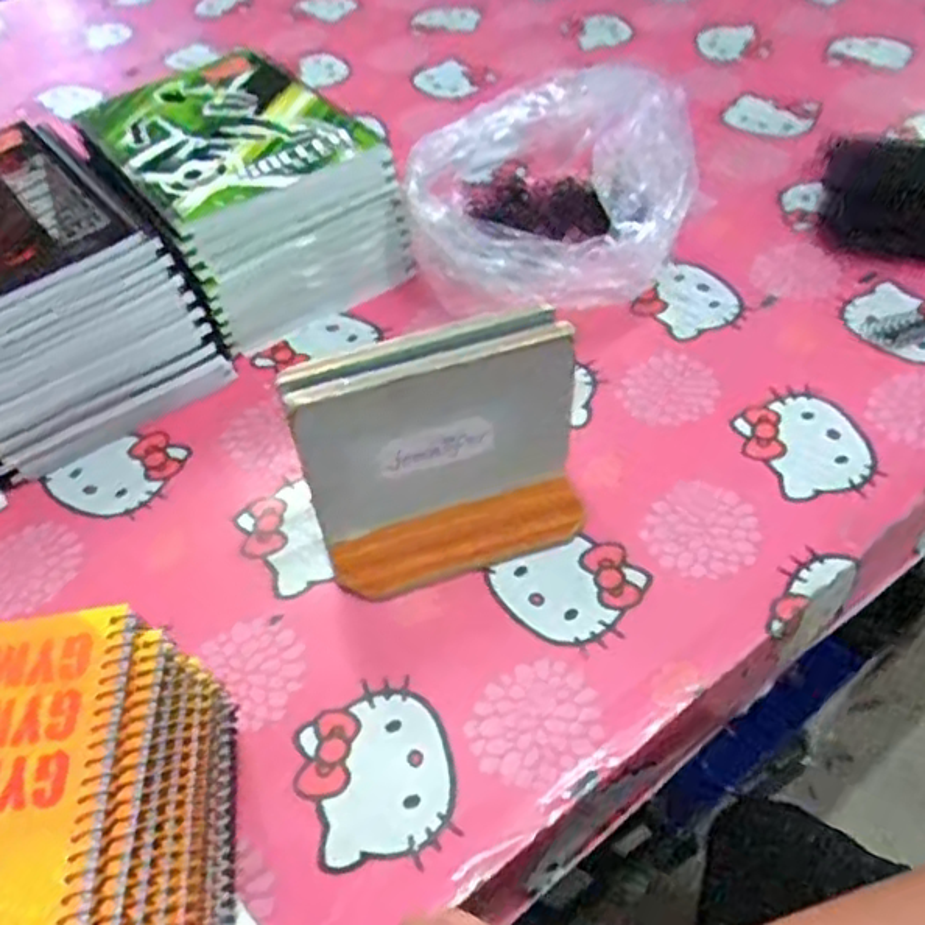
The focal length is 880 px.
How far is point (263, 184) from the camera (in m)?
0.599
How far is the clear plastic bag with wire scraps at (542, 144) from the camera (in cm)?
63.6
